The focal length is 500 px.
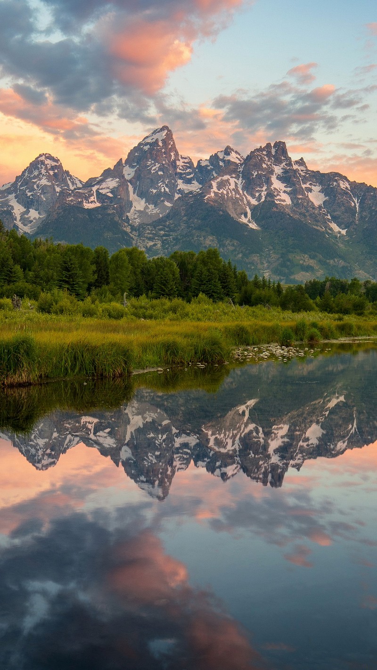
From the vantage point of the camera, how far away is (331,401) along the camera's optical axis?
64.5 feet

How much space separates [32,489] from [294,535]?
548cm

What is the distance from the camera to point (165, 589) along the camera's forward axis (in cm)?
659

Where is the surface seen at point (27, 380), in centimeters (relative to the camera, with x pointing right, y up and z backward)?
(-699, -197, -2180)

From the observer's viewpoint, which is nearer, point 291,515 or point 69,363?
point 291,515

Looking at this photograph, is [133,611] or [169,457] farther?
[169,457]

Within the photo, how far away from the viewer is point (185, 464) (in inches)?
470

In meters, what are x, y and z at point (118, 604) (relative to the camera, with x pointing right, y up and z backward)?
(-0.87, -3.35, -6.23)

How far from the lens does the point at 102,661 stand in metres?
5.24

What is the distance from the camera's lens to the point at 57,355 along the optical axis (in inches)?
941

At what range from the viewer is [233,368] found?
29.9 metres

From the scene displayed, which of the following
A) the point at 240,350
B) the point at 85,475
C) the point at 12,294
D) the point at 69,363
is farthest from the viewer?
the point at 12,294

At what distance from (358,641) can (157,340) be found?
25.1 meters

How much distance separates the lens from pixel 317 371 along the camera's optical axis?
2828 cm

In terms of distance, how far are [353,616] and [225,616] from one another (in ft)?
5.11

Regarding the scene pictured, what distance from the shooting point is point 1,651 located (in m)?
5.39

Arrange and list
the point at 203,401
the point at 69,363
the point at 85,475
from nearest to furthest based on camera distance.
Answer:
the point at 85,475
the point at 203,401
the point at 69,363

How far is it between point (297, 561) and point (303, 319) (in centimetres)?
4505

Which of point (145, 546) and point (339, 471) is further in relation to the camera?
point (339, 471)

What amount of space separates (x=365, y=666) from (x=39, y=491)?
23.5 feet

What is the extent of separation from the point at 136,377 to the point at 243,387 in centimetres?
580

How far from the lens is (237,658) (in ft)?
17.3

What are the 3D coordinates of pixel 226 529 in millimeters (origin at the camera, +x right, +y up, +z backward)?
(643, -3263, -8406)
